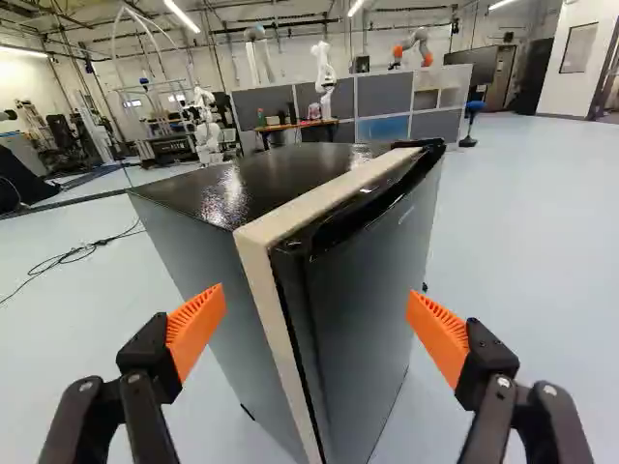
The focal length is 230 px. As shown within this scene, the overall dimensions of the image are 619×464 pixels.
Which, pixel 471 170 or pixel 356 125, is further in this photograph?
pixel 356 125

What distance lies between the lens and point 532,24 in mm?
6272

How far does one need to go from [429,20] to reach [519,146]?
5.624m

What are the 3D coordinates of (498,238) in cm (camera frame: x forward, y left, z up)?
(157.9, -123.0, 3.8)

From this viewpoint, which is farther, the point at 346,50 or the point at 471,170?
the point at 346,50

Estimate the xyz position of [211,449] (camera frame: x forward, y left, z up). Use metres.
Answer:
(0.715, 0.345, -0.649)

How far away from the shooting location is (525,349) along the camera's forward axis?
90.0cm

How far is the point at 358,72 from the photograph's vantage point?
323.9 centimetres

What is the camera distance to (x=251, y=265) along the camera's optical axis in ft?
0.774

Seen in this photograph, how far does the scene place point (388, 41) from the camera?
6687mm

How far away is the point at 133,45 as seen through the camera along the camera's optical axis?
210.30 inches

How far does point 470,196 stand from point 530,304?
1.441m

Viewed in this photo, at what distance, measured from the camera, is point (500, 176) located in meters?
2.609

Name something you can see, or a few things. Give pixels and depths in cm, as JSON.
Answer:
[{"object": "black door", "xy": [373, 291], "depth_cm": 33.6}, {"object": "fridge", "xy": [208, 237], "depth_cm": 27.2}, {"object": "pale strip", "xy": [276, 320], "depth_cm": 26.5}]

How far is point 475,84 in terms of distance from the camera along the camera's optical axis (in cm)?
681.0

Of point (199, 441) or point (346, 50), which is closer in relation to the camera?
point (199, 441)

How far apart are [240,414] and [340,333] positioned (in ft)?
2.518

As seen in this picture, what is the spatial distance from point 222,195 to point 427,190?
0.363m
